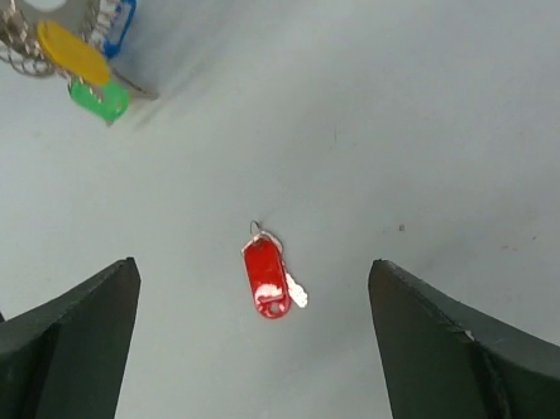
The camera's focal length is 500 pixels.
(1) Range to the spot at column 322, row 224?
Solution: About 31.0 centimetres.
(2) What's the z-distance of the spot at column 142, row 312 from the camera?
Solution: About 32.2 centimetres.
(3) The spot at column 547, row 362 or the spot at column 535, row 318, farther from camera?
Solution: The spot at column 535, row 318.
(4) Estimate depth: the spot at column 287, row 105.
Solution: About 32.9 centimetres.
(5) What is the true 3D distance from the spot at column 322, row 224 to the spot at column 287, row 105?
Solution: About 8.3 centimetres.
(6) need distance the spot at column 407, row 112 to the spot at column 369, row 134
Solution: About 2.7 centimetres.
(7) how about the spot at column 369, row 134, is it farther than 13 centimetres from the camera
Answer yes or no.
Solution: Yes.
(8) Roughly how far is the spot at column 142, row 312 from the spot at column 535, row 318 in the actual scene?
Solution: About 23.7 centimetres.
